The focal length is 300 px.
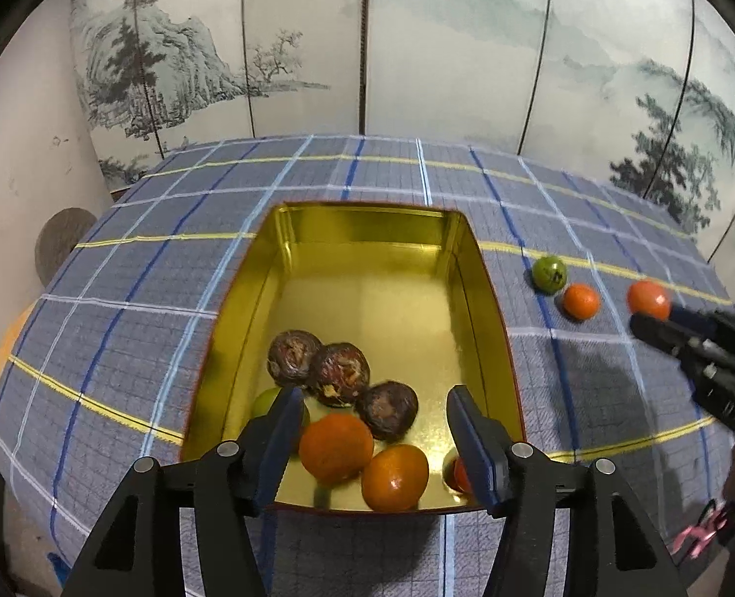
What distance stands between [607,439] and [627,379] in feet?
0.232

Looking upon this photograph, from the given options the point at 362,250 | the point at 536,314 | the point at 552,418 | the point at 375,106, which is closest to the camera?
the point at 552,418

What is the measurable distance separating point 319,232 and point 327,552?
0.261 metres

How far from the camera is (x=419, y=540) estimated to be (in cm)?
13.0

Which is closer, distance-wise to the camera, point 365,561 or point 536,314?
point 365,561

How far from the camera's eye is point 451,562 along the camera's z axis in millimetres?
119

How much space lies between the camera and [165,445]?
0.158 metres

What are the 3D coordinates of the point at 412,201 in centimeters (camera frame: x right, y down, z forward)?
(5.5, -12.1, 35.9)

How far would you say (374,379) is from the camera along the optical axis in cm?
20.1

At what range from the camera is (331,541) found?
0.130 m

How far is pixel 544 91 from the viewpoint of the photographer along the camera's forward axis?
615 millimetres

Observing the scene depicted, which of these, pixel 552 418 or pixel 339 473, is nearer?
pixel 339 473

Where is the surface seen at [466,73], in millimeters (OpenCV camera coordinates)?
(272, -633, 638)

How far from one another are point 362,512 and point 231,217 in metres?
0.340

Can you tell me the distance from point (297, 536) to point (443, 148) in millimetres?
587

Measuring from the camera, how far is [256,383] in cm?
19.5

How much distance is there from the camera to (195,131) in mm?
974

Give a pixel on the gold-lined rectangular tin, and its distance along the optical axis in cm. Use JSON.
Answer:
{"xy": [490, 321], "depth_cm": 19.2}
